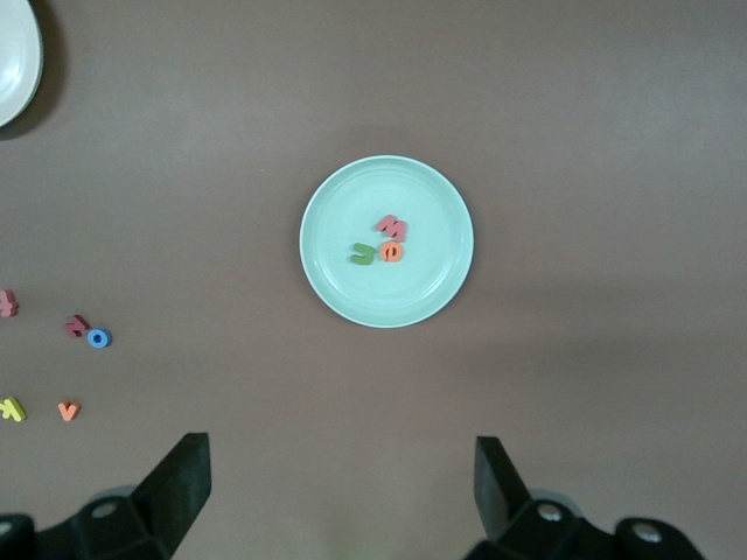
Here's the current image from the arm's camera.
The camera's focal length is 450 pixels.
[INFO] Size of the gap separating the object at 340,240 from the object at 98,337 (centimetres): 26.8 centimetres
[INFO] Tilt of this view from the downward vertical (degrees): 12°
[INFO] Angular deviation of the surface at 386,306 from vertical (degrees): 71°
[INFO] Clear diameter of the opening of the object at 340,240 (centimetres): 18.9 centimetres
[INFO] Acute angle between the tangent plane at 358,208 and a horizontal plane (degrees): 2°
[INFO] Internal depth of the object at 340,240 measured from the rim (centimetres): 1.8 centimetres
